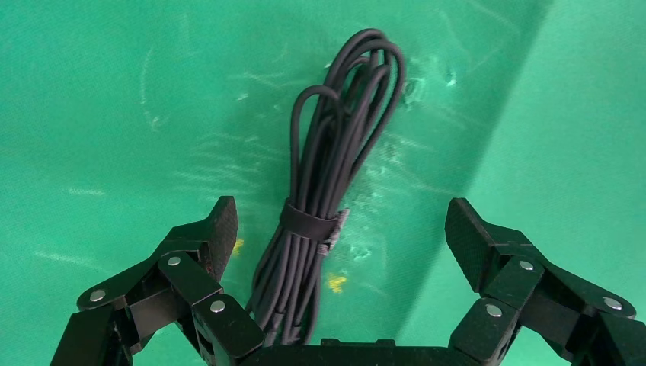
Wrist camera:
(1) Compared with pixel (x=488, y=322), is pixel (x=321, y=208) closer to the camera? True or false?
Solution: false
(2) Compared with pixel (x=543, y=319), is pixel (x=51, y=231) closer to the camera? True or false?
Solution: false
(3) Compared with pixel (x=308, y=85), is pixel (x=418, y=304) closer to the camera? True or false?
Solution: false
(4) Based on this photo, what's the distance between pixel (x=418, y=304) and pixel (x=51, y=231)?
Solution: 227 millimeters
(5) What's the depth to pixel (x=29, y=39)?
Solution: 168 millimeters
